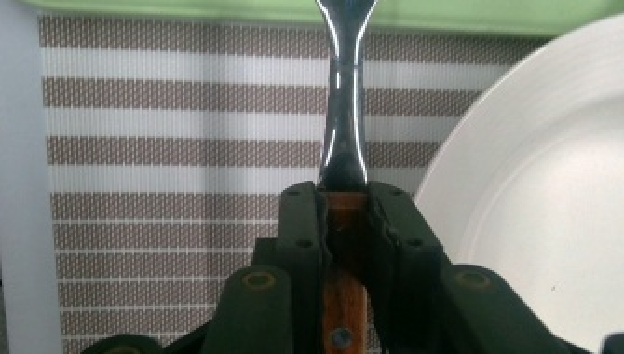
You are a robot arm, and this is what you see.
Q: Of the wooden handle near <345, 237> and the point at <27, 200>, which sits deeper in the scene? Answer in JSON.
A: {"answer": "point at <27, 200>"}
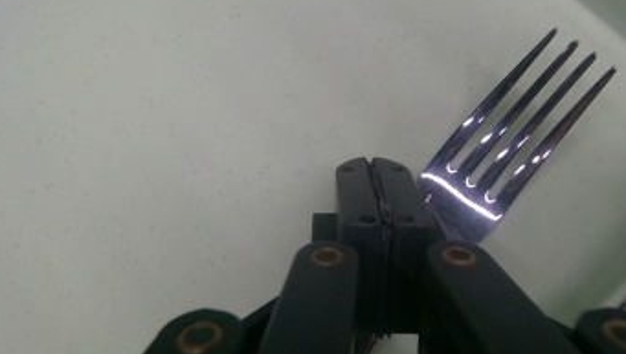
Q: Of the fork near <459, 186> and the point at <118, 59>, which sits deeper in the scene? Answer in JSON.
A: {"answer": "point at <118, 59>"}
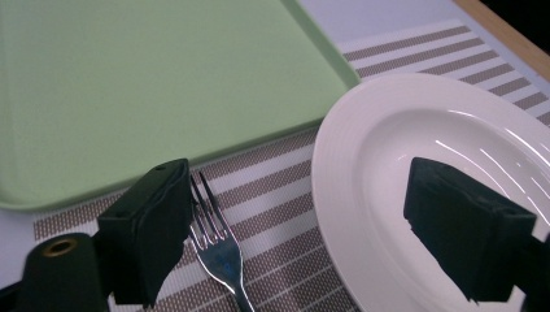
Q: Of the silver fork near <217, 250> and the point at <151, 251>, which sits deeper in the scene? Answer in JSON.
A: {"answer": "silver fork near <217, 250>"}
